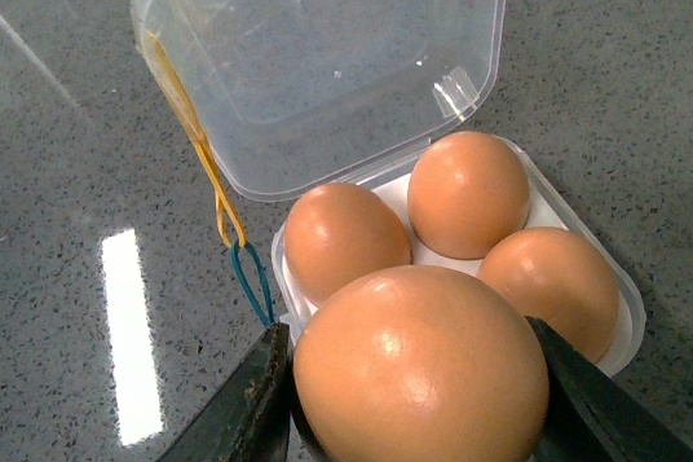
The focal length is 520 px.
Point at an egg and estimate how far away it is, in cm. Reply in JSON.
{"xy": [420, 383], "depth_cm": 7.5}
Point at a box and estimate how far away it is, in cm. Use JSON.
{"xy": [631, 322], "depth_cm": 14.3}
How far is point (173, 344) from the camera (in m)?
0.213
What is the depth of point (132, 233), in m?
0.252
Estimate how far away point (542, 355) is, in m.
0.085
